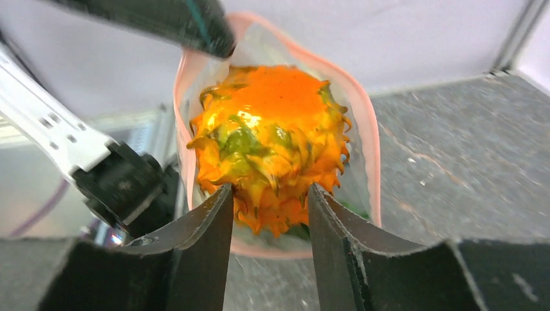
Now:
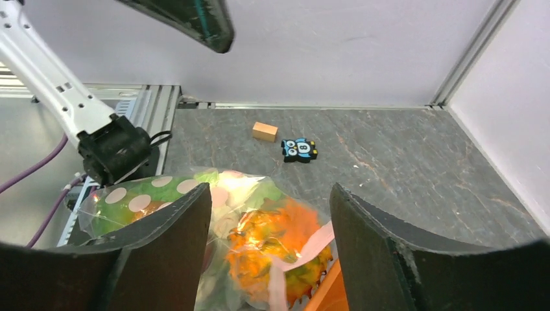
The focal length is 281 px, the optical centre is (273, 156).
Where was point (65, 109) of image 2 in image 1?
[54, 145]
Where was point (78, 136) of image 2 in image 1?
[74, 174]
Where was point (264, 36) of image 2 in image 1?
[277, 28]
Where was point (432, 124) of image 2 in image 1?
[500, 94]
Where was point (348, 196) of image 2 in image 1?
on the gripper
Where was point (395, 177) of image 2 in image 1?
[467, 167]
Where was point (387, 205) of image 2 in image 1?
[464, 205]
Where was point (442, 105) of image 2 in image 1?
[506, 70]
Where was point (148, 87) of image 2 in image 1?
[164, 109]
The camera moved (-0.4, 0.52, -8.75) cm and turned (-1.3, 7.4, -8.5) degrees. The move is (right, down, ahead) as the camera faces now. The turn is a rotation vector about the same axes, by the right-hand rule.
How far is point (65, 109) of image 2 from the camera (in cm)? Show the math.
Same point in image 1: (54, 145)
Lens distortion: small
Without the rotation = (54, 145) rotated by (1.3, -7.4, 8.5) degrees = (-7, 98)
Shift in x = -7 − 65 = -72 px
Pixels from centre = -7 − 273 = -280 px
Depth = (focal length × move right − pixels from centre × move ahead) / shift = (281 × (-0.4) − (-280) × (-8.75)) / (-72) = (-112.4 − 2450) / (-72) = -2562.4 / (-72) = 35.6 cm
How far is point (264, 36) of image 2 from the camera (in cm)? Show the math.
Same point in image 1: (277, 28)
Lens distortion: small
Without the rotation = (277, 28) rotated by (1.3, -7.4, 8.5) degrees = (260, 19)
Shift in y = 19 − 36 = -17 px
Pixels from centre = 19 − 156 = -137 px
Depth = (focal length × move down − pixels from centre × move ahead) / shift = (281 × 0.52 − (-137) × (-8.75)) / (-17) = (146.12 − 1198.75) / (-17) = -1052.63 / (-17) = 61.9 cm
